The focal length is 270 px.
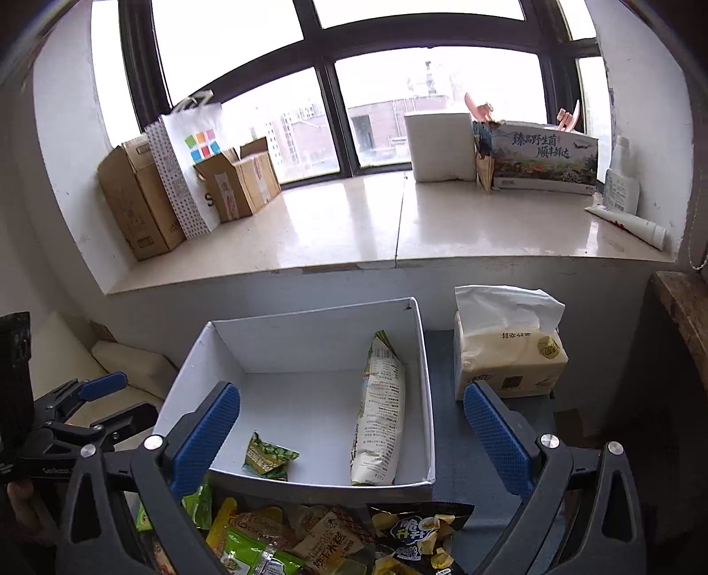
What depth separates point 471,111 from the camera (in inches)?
20.74

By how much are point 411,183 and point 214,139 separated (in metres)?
0.65

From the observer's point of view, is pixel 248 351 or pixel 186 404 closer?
pixel 186 404

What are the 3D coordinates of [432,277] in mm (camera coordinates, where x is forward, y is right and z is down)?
(362, 114, -40)

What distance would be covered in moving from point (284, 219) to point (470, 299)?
1.573 feet

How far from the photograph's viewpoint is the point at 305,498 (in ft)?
0.71

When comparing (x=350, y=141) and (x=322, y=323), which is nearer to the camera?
(x=322, y=323)

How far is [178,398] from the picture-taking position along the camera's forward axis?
271 millimetres

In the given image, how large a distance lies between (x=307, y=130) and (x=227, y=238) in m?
0.47

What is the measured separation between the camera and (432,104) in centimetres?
63.0

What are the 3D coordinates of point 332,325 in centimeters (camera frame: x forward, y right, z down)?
(33.6, -2.0, 2.4)

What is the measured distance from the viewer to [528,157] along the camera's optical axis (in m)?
0.44

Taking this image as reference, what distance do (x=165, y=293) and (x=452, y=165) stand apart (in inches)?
29.32

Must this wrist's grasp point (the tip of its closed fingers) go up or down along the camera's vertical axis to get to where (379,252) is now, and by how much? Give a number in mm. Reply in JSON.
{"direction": "up", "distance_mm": 114}

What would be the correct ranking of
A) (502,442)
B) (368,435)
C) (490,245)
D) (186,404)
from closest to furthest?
(502,442), (368,435), (186,404), (490,245)

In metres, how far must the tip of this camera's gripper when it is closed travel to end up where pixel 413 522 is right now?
0.19

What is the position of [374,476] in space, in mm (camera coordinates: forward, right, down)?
(209, 23, 152)

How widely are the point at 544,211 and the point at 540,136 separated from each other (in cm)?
19.4

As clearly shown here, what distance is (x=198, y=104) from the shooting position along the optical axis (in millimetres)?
582

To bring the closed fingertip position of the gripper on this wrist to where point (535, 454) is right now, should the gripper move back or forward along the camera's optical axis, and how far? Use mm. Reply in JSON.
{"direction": "back", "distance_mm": 73}

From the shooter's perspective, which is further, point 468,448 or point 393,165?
point 393,165

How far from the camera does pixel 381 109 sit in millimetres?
674

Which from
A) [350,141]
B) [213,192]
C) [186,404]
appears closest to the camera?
[186,404]

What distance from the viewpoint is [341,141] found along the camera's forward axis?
0.74 m

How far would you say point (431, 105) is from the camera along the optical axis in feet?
2.07

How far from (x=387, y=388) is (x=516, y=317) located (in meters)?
0.17

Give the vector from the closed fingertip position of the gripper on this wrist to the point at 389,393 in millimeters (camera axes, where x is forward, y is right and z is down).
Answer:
(155, 43, 58)
